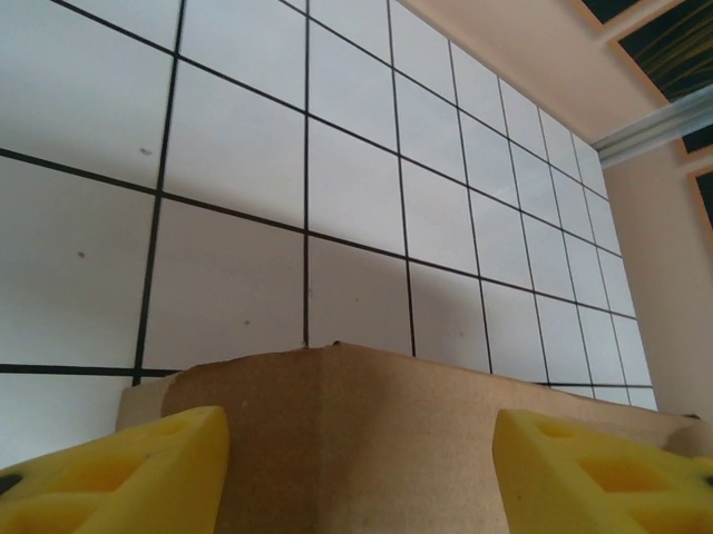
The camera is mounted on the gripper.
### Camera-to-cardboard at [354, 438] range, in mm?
Roughly 94 millimeters.

